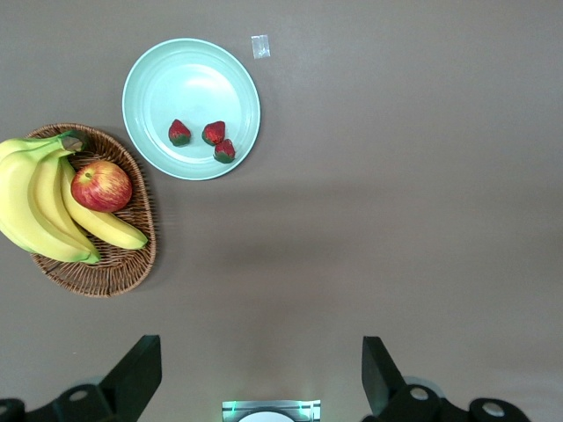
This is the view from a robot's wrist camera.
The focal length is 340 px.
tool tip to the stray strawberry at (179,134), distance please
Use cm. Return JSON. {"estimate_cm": 39.7}
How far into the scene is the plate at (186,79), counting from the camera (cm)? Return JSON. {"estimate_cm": 49.6}
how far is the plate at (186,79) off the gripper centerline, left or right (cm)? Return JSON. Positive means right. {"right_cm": -13.3}
